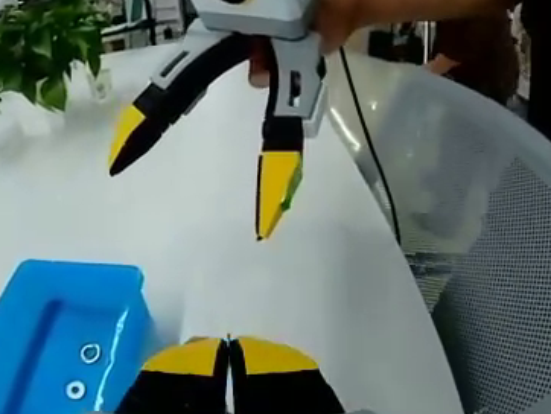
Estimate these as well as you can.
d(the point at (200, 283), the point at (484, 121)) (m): 0.336
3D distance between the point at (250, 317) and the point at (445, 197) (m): 0.238
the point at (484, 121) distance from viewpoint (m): 0.285
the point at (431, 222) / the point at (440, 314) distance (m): 0.102
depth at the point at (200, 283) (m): 0.280
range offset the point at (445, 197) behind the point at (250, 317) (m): 0.065
